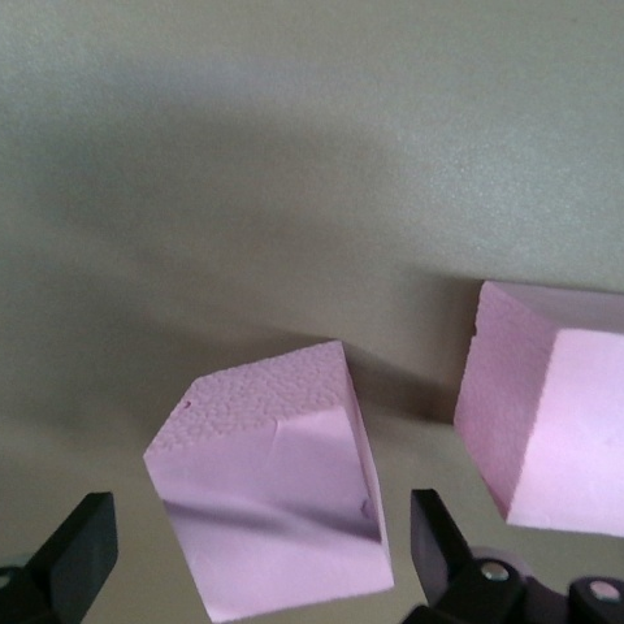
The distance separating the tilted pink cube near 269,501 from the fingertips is 1.1 in.
